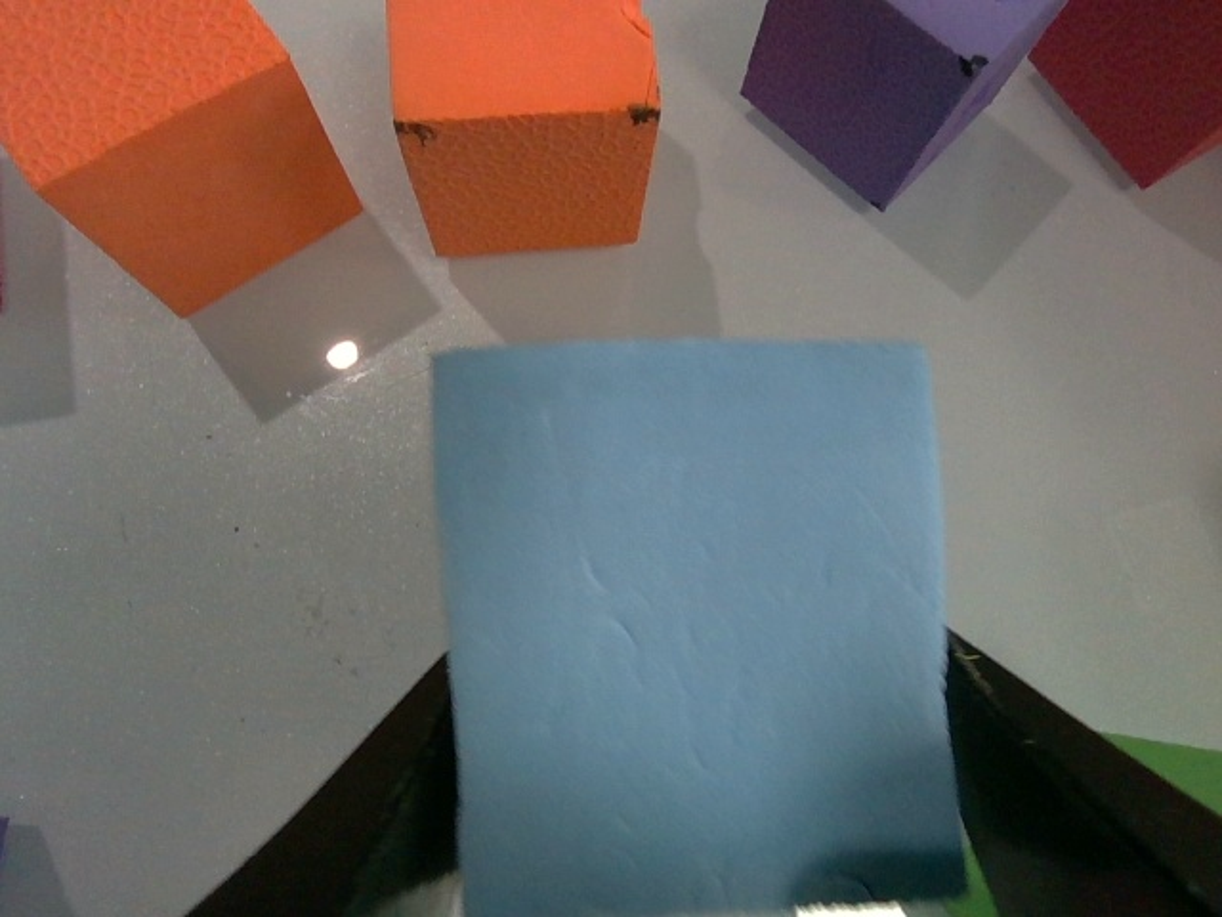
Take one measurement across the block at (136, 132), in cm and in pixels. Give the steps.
Real size ~ 5.8 cm
Endpoints: (38, 191), (281, 47)
Size in pixels = sqrt((281 - 38)**2 + (191 - 47)**2) = 282 px
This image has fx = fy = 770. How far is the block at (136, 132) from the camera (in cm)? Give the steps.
Distance from the camera = focal length * real size / size in pixels = 770 * 5.8 / 282 = 15.8 cm
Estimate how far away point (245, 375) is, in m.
0.213
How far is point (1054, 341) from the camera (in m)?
0.230
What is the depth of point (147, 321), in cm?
21.5
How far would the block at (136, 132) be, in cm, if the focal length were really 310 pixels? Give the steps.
Distance from the camera = focal length * real size / size in pixels = 310 * 5.8 / 282 = 6.4 cm
